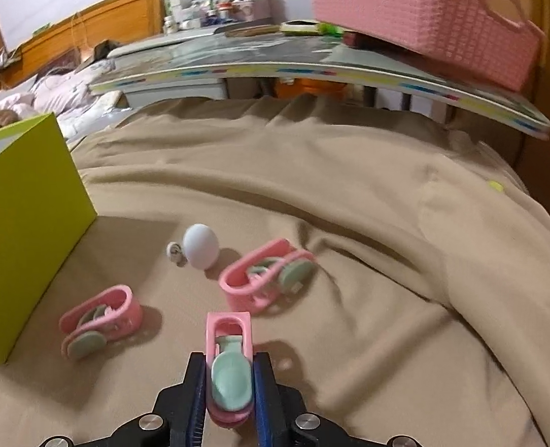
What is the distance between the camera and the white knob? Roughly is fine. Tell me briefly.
Looks like 17 cm.
